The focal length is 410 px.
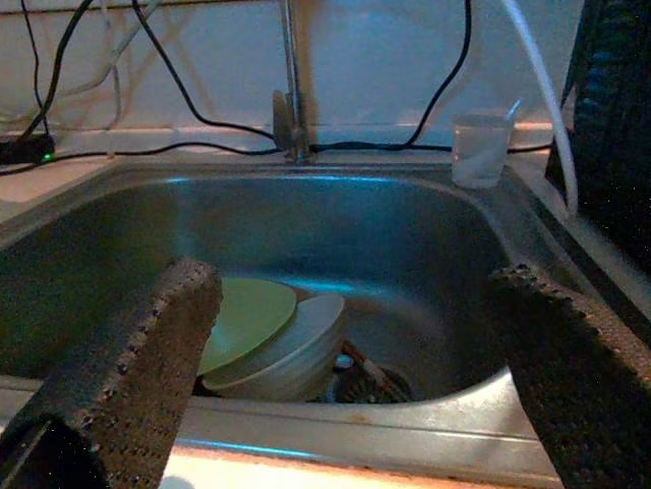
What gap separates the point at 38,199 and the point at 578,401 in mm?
576

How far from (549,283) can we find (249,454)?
5.86 inches

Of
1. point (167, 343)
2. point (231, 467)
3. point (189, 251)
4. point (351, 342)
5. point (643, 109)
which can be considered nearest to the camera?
point (167, 343)

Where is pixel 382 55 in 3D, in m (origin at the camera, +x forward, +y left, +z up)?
(0.517, -0.072, 0.234)

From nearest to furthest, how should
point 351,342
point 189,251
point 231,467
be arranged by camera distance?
point 231,467
point 351,342
point 189,251

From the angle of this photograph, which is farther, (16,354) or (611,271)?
(16,354)

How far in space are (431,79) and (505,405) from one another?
1.430ft

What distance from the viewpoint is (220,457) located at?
176 mm

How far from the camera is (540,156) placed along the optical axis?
511mm

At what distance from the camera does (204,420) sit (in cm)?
19.2

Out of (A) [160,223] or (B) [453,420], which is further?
(A) [160,223]

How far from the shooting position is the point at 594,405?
0.223ft

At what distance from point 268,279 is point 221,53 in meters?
0.309

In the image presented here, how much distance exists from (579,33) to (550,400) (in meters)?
0.408

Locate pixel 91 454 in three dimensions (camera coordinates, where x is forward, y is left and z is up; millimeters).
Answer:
(54, 31, -28)

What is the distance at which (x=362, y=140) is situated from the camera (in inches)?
22.52

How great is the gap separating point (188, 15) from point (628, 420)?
598mm

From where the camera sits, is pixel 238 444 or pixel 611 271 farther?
pixel 611 271

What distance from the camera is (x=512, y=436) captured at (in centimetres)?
17.7

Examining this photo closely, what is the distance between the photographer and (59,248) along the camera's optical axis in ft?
1.453

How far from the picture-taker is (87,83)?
0.587 m

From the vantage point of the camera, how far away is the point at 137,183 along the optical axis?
20.70 inches

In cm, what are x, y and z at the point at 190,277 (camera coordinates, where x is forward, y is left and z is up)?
(8.7, 2.9, -0.8)
